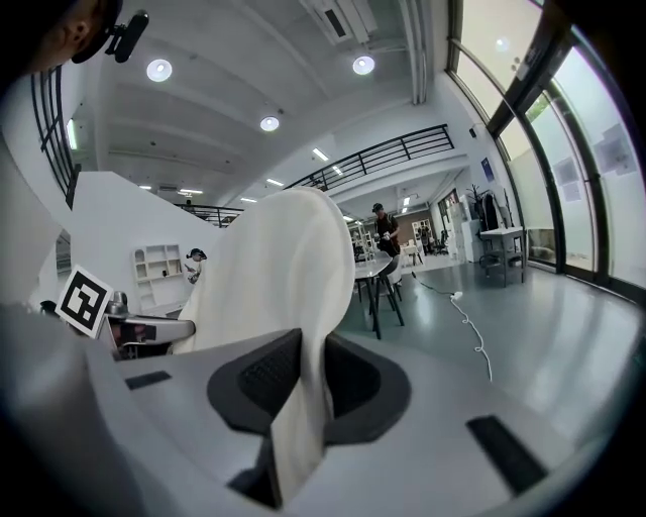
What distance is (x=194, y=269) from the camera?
2567mm

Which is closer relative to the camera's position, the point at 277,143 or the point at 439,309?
the point at 439,309

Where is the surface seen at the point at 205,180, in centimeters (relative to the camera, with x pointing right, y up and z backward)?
(-431.4, 295.1, -474.5)

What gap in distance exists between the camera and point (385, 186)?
129.44 inches

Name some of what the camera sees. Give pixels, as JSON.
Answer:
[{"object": "cushion", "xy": [272, 287]}]

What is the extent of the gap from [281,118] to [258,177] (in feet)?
8.735

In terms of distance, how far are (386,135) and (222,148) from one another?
4878 millimetres

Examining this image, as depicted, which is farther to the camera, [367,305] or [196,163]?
[196,163]

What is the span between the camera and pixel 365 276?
1.249 m

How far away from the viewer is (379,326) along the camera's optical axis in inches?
47.49

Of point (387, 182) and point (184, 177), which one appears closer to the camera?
point (387, 182)

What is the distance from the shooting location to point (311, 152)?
16.726 ft

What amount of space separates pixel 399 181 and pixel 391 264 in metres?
2.622

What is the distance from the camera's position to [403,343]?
113.9cm

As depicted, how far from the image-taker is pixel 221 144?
11.783 feet

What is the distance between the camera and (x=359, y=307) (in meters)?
2.236

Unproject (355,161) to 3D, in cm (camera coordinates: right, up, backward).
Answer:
(105.6, 258.7, -366.3)

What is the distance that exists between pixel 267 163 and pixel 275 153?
50.9 cm
